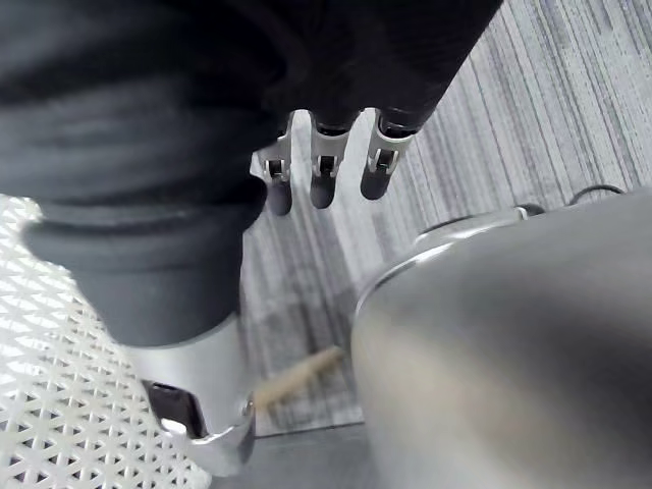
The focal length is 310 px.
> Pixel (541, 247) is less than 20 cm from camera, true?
yep
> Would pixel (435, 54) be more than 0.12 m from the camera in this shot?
nope
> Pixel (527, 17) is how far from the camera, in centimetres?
Close to 50.3 cm.
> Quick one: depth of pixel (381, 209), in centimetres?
It's 59.2 cm away.
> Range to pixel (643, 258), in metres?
The camera is 0.107 m from pixel (643, 258).
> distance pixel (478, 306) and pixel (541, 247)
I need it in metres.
Straight line: 0.038 m.
